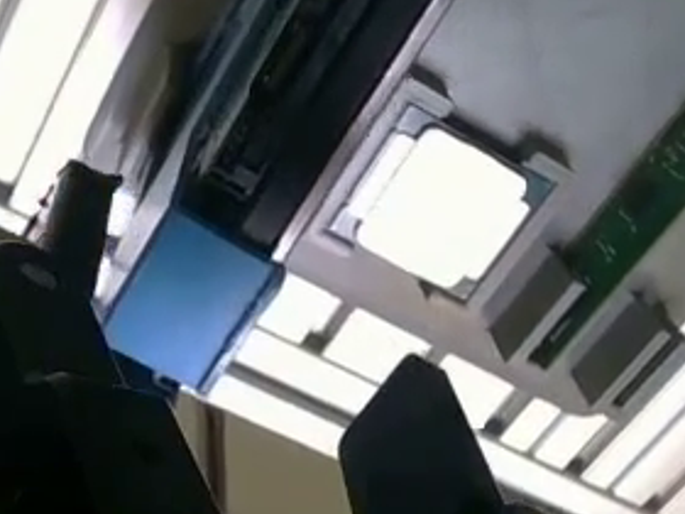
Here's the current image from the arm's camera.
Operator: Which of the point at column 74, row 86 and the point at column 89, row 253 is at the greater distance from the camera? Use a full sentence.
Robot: In terms of distance to the camera, between the point at column 74, row 86 and the point at column 89, row 253 the larger belongs to the point at column 74, row 86.
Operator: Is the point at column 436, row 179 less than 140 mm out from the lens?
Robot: Nope.
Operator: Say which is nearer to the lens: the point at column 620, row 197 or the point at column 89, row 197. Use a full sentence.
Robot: Of the two, the point at column 620, row 197 and the point at column 89, row 197, the one nearest the camera is the point at column 89, row 197.
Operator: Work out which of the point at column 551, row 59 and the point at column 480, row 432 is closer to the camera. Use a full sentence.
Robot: Comparing the point at column 551, row 59 and the point at column 480, row 432, the smaller distance from the camera belongs to the point at column 551, row 59.
